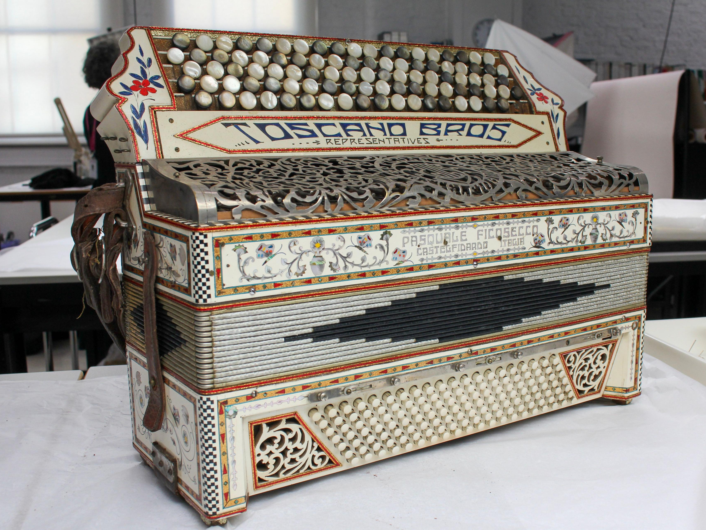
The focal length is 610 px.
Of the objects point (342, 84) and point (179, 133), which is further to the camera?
point (342, 84)

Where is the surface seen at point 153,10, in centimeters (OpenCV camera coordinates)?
(-237, -303, 737)

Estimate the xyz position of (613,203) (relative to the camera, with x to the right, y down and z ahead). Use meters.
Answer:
(0.68, -0.16, 1.60)

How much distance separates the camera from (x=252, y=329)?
45.3 inches

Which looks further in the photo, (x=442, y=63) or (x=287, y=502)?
(x=442, y=63)

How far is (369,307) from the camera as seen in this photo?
1.28 meters

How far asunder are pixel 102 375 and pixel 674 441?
1.68 metres

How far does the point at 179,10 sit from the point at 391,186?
706cm

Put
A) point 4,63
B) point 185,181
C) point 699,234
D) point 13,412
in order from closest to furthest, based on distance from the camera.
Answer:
point 185,181, point 13,412, point 699,234, point 4,63

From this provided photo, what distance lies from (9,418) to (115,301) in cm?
58

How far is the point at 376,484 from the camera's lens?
1334 mm

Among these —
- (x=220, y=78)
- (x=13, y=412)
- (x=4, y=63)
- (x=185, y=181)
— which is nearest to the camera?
(x=185, y=181)

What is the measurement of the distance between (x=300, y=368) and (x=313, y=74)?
750mm

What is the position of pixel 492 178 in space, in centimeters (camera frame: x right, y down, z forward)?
(33, -20, 143)

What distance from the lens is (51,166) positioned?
7361mm

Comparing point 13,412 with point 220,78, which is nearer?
point 220,78

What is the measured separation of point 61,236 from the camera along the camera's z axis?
314 centimetres

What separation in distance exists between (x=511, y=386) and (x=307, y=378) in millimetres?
589

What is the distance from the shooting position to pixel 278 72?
4.90ft

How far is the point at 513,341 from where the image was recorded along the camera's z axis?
1.50 meters

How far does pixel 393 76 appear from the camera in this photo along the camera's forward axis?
163cm

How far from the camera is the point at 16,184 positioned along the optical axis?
239 inches

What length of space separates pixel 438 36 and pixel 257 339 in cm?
733
